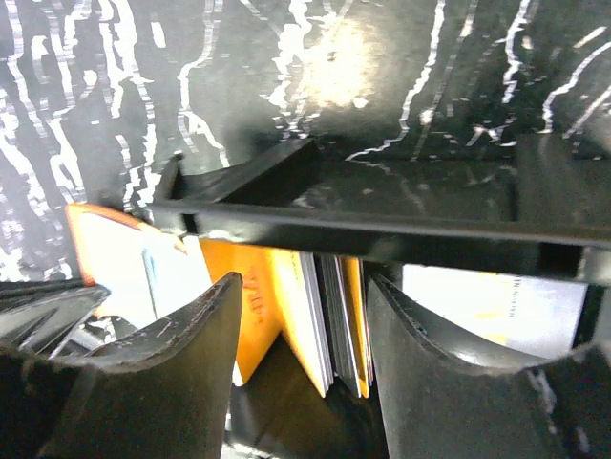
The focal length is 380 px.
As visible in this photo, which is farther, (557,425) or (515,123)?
(515,123)

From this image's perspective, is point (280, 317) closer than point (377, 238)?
No

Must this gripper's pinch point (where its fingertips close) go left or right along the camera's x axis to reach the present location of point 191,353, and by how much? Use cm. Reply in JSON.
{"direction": "left", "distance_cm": 2.4}

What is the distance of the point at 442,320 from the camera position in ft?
0.31

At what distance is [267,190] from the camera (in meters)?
0.13

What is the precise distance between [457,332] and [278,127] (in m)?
0.12

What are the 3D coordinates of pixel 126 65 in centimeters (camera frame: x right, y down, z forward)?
(-9.4, -8.6, 19.0)

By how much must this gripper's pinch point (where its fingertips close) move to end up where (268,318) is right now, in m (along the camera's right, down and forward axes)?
(-0.018, 0.022, 0.033)

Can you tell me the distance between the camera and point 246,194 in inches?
4.55

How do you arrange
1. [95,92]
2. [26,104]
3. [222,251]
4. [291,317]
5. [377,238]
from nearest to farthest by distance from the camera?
[377,238], [222,251], [291,317], [95,92], [26,104]

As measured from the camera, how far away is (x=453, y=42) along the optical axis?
12.6 centimetres

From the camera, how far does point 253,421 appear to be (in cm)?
16.3

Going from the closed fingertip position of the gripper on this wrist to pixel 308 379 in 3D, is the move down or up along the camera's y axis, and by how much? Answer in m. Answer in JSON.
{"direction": "down", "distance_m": 0.050}

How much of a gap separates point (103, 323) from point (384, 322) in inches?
12.55

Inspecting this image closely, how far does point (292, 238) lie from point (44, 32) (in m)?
0.21

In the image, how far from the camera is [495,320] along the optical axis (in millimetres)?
155

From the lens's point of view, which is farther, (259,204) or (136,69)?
(136,69)

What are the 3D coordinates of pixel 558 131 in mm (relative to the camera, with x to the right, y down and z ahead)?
(84, -34, 125)

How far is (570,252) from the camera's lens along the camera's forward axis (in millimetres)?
68

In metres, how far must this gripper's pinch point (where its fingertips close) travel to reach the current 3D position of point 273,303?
0.04

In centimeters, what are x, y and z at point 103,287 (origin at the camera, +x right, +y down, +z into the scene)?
(-15.8, 4.1, 28.5)

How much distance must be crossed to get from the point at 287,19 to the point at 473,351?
136mm

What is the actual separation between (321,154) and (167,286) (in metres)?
0.14

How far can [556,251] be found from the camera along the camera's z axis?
0.229ft

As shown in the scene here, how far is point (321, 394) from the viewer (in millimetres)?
171

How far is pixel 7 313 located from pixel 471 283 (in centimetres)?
28.1

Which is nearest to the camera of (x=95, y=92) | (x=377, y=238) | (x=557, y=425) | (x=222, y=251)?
(x=557, y=425)
